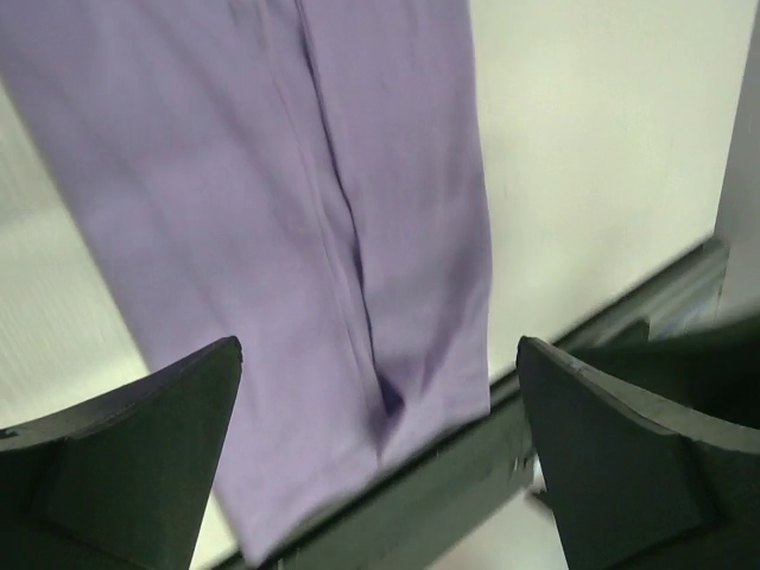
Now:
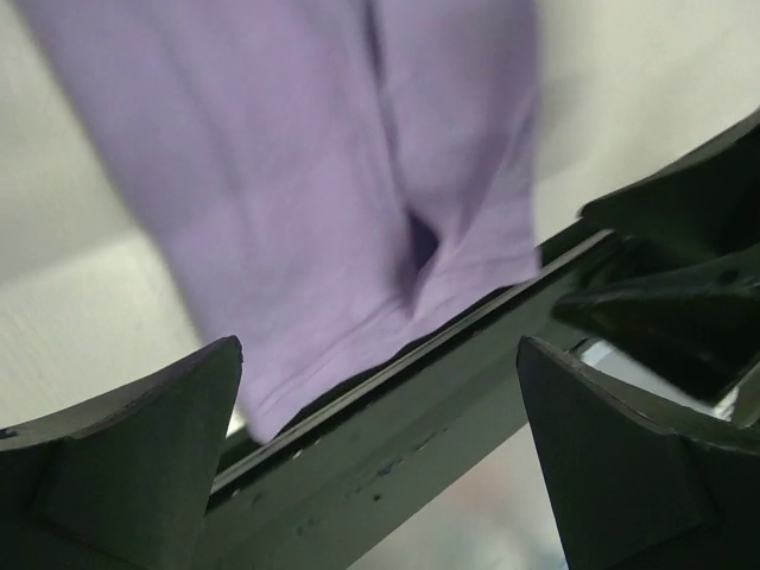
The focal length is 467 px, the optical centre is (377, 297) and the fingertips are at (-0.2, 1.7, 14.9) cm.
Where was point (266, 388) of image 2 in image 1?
[259, 520]
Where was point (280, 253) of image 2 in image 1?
[274, 418]
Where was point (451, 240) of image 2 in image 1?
[415, 393]
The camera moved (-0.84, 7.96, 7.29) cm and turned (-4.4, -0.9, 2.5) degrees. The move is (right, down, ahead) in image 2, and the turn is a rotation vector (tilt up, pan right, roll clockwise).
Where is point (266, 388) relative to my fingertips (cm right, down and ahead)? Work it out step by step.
In image 1: (259, 520)
Lens distortion: small
Without the rotation = (259, 520) rotated by (4.4, 0.9, -2.5) degrees = (279, 481)
Shift in y = 481 - 388 = 93 px
Pixels from centre = 481 - 297 = 184 px
Depth = (focal length * move down - pixels from centre * move ahead) / shift = (467 * 7.96 - 184 * 7.29) / 93 = (3717.32 - 1341.36) / 93 = 2375.96 / 93 = 25.5 cm
Right of the camera = (x - centre x) * depth / focal length = (266 - 377) * 25.5 / 467 = -6.1 cm
Down from the camera = (y - centre y) * depth / focal length = (388 - 297) * 25.5 / 467 = 5.0 cm
From the fingertips = (right, down, depth) - fingertips = (-6.1, 5.0, 25.5) - (-0.2, 1.7, 14.9) = (-5.9, 3.3, 10.6) cm
Between the fingers? no
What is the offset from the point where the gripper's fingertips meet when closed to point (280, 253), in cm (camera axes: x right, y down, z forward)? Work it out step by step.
In image 1: (274, 418)
Lens distortion: small
Without the rotation = (274, 418) rotated by (4.4, 0.9, -2.5) degrees = (288, 384)
Shift in y = 384 - 253 = 131 px
Pixels from centre = 384 - 297 = 87 px
Depth = (focal length * move down - pixels from centre * move ahead) / shift = (467 * 7.96 - 87 * 7.29) / 131 = (3717.32 - 634.23) / 131 = 3083.09 / 131 = 23.5 cm
Right of the camera = (x - centre x) * depth / focal length = (280 - 377) * 23.5 / 467 = -4.9 cm
Down from the camera = (y - centre y) * depth / focal length = (253 - 297) * 23.5 / 467 = -2.2 cm
From the fingertips = (right, down, depth) - fingertips = (-4.9, -2.2, 23.5) - (-0.2, 1.7, 14.9) = (-4.7, -3.9, 8.6) cm
Between the fingers? no
